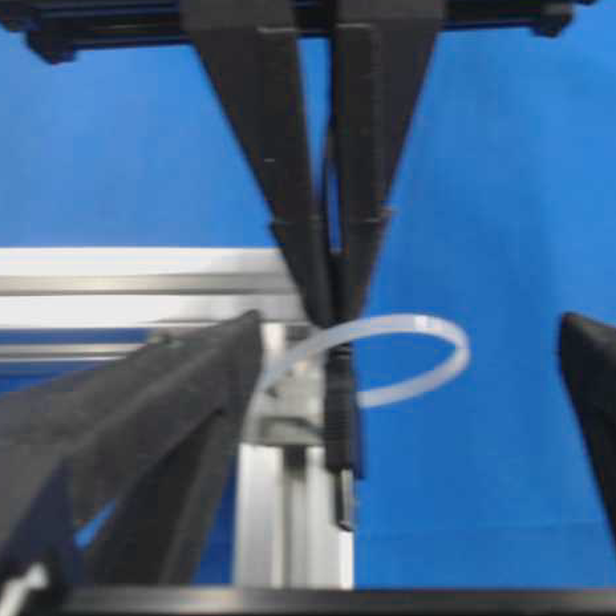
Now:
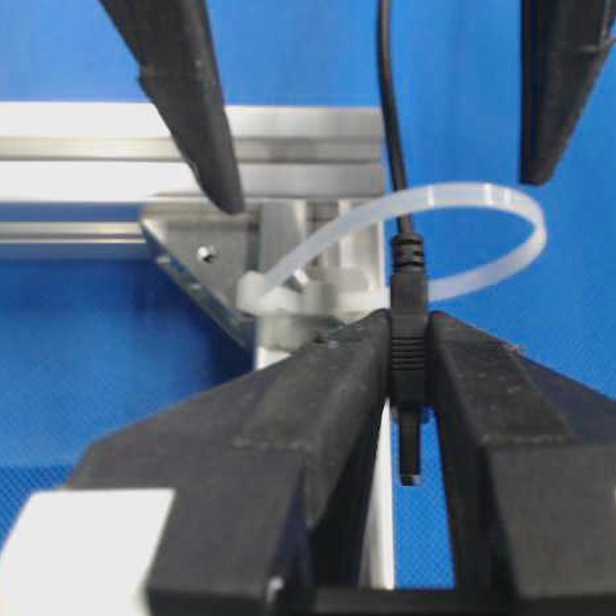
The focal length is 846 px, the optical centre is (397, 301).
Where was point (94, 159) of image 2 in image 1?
[110, 292]
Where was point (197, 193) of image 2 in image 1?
[193, 318]
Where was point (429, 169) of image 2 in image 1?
[385, 292]
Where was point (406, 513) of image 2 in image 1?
[365, 581]
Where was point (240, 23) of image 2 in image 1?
[229, 172]
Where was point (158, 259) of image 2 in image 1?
hidden
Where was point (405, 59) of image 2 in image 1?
hidden
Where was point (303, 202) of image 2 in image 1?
[279, 324]
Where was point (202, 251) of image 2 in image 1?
hidden
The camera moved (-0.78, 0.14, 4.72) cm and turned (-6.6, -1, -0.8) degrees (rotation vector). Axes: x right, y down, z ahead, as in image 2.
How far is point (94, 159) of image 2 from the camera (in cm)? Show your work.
Match in image 1: (110, 292)
Lens distortion: small
Corrected for the turn = (110, 292) rotated by (6.6, 1, 0.8) degrees = (125, 190)
Disparity in x = 125 - 94 = 31 px
Pixels from centre = 125 - 397 = -272 px
Depth = (focal length * move right - pixels from centre * move ahead) / disparity = (846 * (-0.78) - (-272) * 4.72) / 31 = (-659.88 - (-1283.84)) / 31 = 623.96 / 31 = 20.1 cm
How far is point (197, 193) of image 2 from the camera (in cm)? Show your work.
Match in image 1: (193, 318)
Lens distortion: small
Corrected for the turn = (193, 318) rotated by (6.6, 1, 0.8) degrees = (208, 218)
Disparity in y = 218 - 193 = 25 px
Pixels from centre = 218 - 301 = -83 px
Depth = (focal length * move down - pixels from centre * move ahead) / disparity = (846 * 0.14 - (-83) * 4.72) / 25 = (118.44 - (-391.76)) / 25 = 510.2 / 25 = 20.4 cm
